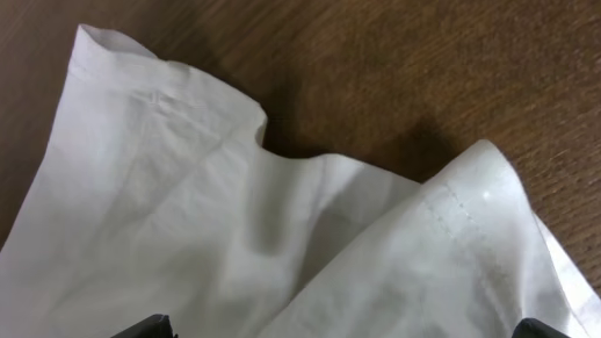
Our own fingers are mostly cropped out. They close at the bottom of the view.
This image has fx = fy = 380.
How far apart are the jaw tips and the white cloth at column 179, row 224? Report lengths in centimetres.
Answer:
9.4 cm
